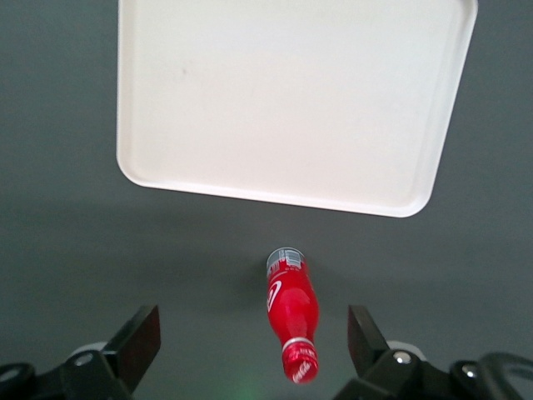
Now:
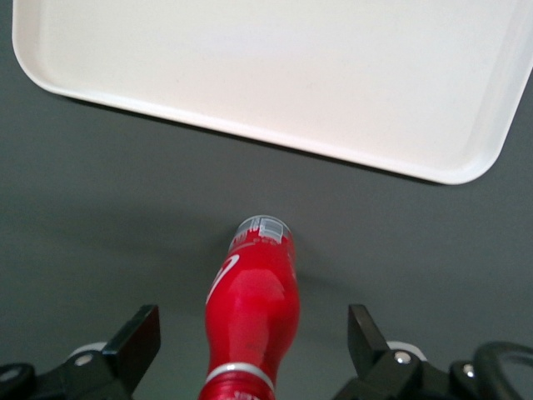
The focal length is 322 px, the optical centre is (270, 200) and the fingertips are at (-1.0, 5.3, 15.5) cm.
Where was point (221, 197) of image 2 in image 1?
[256, 239]
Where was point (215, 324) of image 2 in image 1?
[278, 323]
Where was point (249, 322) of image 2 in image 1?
[296, 319]
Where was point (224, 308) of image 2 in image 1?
[281, 313]
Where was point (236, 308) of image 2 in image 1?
[287, 312]
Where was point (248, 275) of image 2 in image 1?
[288, 292]
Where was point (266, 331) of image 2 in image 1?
[305, 322]
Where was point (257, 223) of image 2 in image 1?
[283, 255]
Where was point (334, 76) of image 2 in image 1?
[323, 157]
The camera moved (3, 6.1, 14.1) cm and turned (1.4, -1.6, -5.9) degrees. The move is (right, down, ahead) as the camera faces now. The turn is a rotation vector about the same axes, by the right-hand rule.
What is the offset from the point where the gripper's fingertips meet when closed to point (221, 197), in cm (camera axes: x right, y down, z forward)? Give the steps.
Same point in image 1: (256, 239)
Lens distortion: small
Corrected for the turn = (256, 239) rotated by (-1.4, 1.6, 5.9) degrees = (261, 246)
Parallax in y = 246 − 197 = 49 px
Pixels from centre = 246 − 200 = 46 px
Depth = (focal length × move down − pixels from centre × move ahead) ÷ parallax = (322 × 6.1 − 46 × 14.1) ÷ 49 = (1964.2 − 648.6) ÷ 49 = 1315.6 ÷ 49 = 26.8 cm
Right of the camera = (x − centre x) × depth ÷ focal length = (221 − 270) × 26.8 ÷ 322 = -4.1 cm
Down from the camera = (y − centre y) × depth ÷ focal length = (197 − 200) × 26.8 ÷ 322 = -0.2 cm
From the fingertips = (right, down, depth) − fingertips = (-4.1, -0.2, 26.8) − (-1.0, 5.3, 15.5) = (-3.1, -5.5, 11.3) cm
Between the fingers? no
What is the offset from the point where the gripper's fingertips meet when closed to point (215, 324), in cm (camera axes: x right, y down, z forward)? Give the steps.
Same point in image 1: (278, 323)
Lens distortion: small
Corrected for the turn = (278, 323) rotated by (-1.4, 1.6, 5.9) degrees = (274, 333)
Parallax in x = 274 − 215 = 59 px
Pixels from centre = 274 − 270 = 4 px
Depth = (focal length × move right − pixels from centre × move ahead) ÷ parallax = (322 × 3 − 4 × 14.1) ÷ 59 = (966 − 56.4) ÷ 59 = 909.6 ÷ 59 = 15.4 cm
Right of the camera = (x − centre x) × depth ÷ focal length = (215 − 270) × 15.4 ÷ 322 = -2.6 cm
Down from the camera = (y − centre y) × depth ÷ focal length = (324 − 200) × 15.4 ÷ 322 = 5.9 cm
From the fingertips = (right, down, depth) − fingertips = (-2.6, 5.9, 15.4) − (-1.0, 5.3, 15.5) = (-1.6, 0.6, -0.1) cm
Between the fingers? yes
